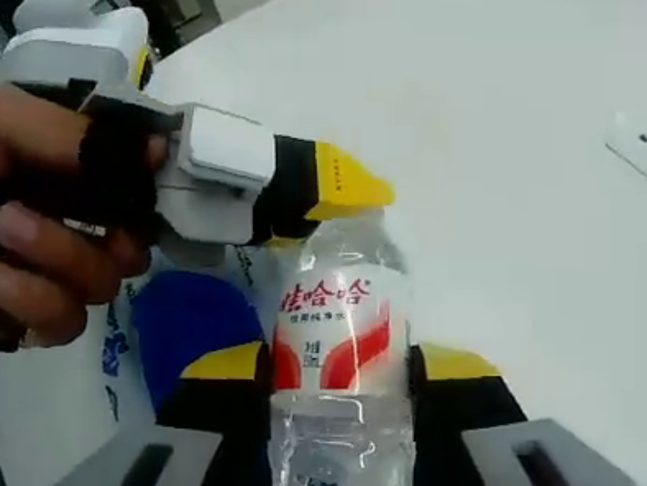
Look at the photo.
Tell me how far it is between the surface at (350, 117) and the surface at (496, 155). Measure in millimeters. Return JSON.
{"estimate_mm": 109}

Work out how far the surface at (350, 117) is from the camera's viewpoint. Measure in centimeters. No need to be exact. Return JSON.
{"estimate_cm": 24}

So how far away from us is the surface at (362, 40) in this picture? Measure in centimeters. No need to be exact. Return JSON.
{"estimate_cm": 30}

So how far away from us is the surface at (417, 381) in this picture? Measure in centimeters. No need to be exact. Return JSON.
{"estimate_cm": 9}

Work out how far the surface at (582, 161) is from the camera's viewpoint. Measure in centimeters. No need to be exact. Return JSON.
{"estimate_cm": 18}

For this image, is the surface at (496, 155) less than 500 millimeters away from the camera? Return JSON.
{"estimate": true}

